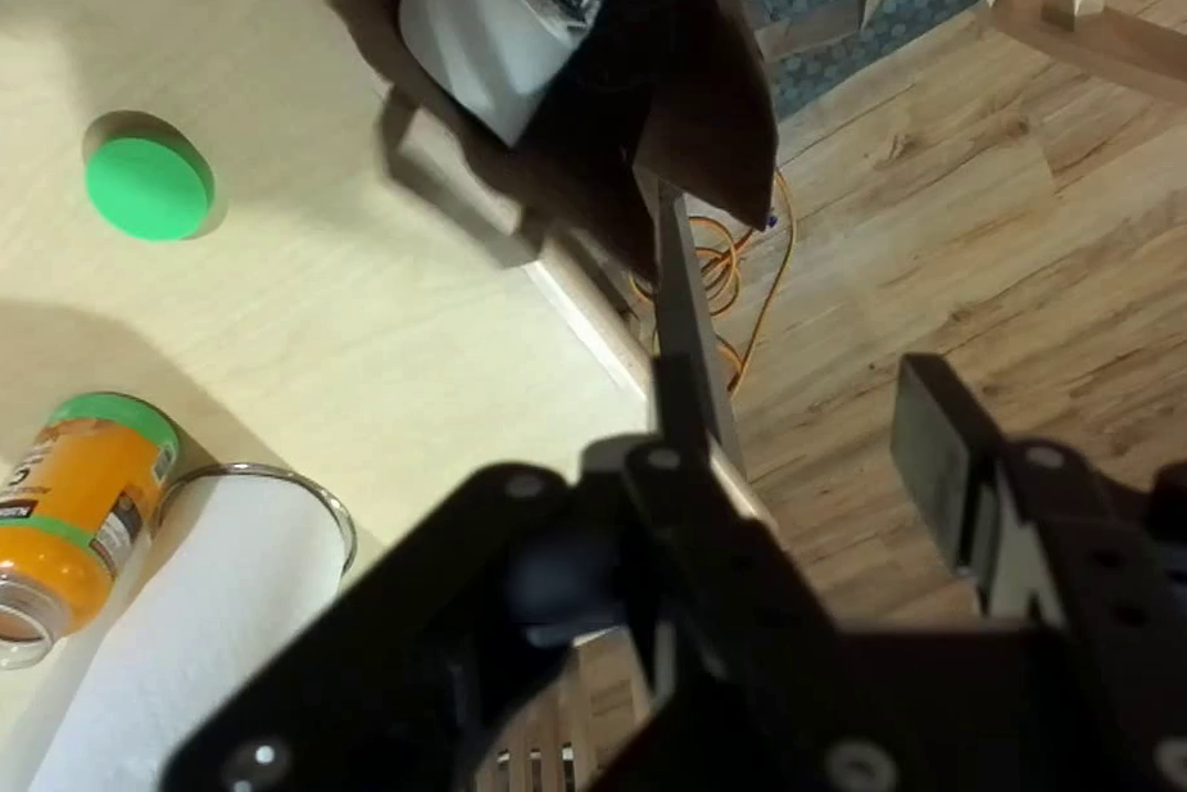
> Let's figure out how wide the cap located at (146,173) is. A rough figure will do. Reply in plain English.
Measured across, the cap located at (146,173) comes to 7 centimeters.
